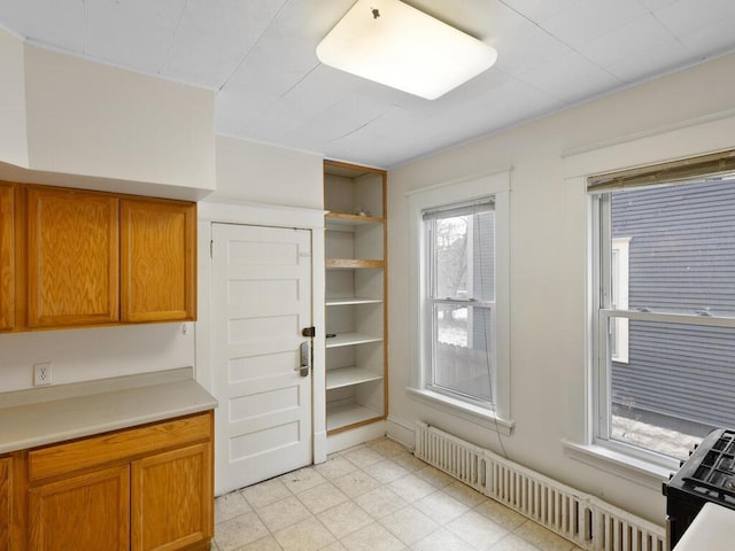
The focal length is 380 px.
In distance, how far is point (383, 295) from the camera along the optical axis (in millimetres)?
3744

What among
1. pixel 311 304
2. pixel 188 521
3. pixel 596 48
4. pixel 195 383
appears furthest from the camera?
pixel 311 304

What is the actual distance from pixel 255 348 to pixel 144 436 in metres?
1.06

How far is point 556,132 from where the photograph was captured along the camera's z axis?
2.40m

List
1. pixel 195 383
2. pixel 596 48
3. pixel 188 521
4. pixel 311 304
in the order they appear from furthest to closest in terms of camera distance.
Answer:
pixel 311 304 → pixel 195 383 → pixel 188 521 → pixel 596 48

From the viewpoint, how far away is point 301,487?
113 inches

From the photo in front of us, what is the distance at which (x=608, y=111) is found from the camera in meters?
2.16

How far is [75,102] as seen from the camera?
5.93 feet

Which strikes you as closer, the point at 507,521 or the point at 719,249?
the point at 719,249

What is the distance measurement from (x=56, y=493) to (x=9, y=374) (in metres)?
0.76

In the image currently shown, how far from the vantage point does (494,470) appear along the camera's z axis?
2666 mm

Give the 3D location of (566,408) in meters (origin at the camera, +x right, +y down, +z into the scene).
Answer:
(1.23, 0.82, 2.35)

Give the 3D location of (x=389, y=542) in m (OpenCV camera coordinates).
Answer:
(0.13, 1.59, 2.27)

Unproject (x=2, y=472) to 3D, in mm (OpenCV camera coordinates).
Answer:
(-1554, 840, 1619)

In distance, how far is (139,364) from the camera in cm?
243

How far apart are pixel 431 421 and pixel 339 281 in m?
1.64

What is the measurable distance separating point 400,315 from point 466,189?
1317 millimetres

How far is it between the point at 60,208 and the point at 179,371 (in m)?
1.21

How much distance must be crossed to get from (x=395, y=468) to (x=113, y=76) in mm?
3225

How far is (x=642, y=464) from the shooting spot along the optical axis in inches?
81.2

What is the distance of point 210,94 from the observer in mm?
2127

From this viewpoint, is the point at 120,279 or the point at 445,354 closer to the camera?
the point at 120,279

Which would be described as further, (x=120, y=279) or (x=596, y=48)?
(x=120, y=279)
